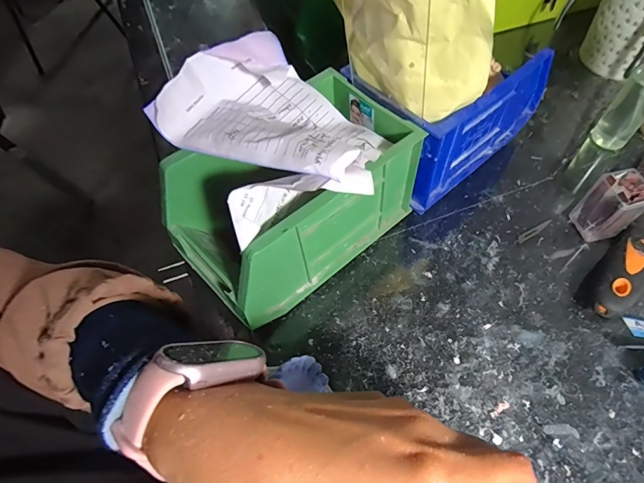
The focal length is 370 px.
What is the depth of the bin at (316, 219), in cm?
27.4
